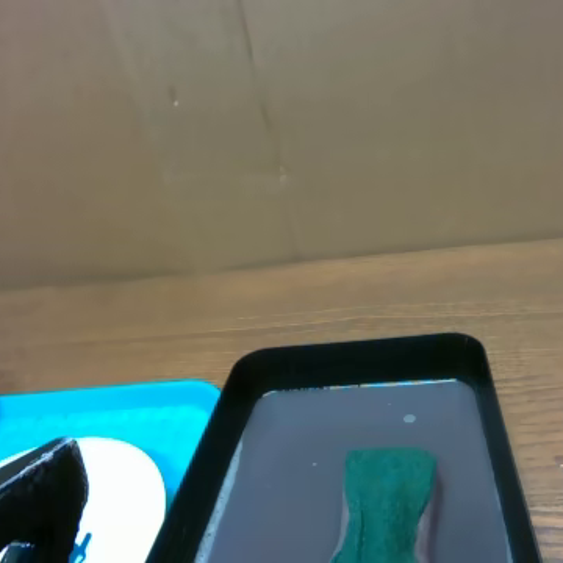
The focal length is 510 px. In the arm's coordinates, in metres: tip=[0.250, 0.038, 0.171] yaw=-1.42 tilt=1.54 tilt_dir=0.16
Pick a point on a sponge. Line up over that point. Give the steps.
Sponge: at (387, 493)
Going straight down, the gripper lands: below the image
Gap right in the image: about 0.005 m
Gap up in the image: about 0.126 m
Image right, in the arm's axes = (cos(yaw), sin(yaw)) = (cos(-1.42), sin(-1.42)) = (0.150, -0.989)
Image up, in the arm's axes = (-sin(yaw), cos(yaw)) = (0.989, 0.150)
Move = gap right * image right + gap up * image up = 0.005 * (0.150, -0.989) + 0.126 * (0.989, 0.150) = (0.125, 0.014) m
Target = tip + move = (0.250, 0.038) + (0.125, 0.014) = (0.375, 0.052) m
Length of the move = sqrt(0.125^2 + 0.014^2) = 0.126 m
Already lined up (within 0.02 m)? 0.126 >= 0.02, so no
